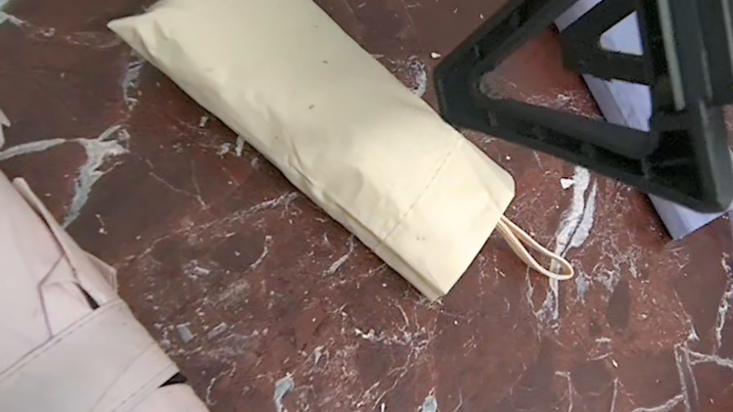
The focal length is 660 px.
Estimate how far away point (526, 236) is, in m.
0.35
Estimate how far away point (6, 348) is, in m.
0.19
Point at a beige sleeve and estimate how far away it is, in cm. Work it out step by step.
Location: (316, 109)
Edges: (285, 177), (384, 66)
Apparent size = sqrt((384 - 285)**2 + (177 - 66)**2) = 149 px
Real size ~ 6.2 cm
Distance from the camera = focal length * real size / apparent size = 660 * 6.2 / 149 = 27.5 cm
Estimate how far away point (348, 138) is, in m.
0.27
